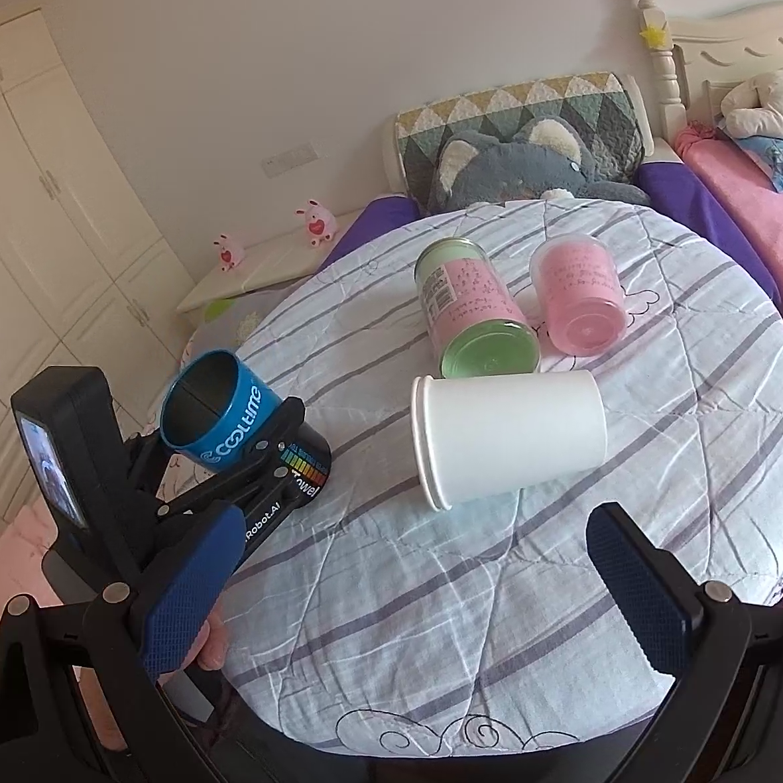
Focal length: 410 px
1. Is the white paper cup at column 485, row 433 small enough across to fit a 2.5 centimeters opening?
nope
